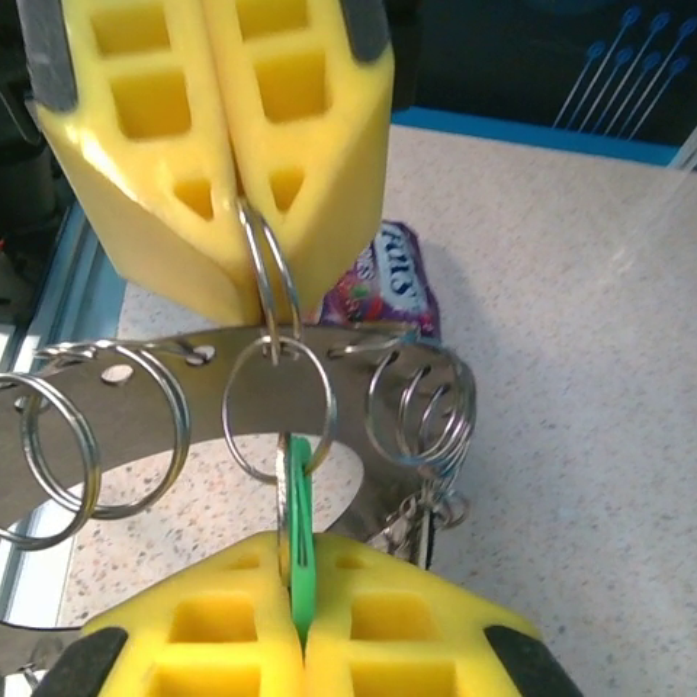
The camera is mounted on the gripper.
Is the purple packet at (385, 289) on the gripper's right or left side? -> Right, no doubt.
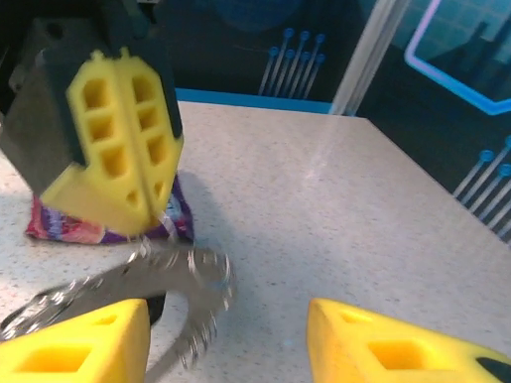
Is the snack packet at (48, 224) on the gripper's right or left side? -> Left, no doubt.
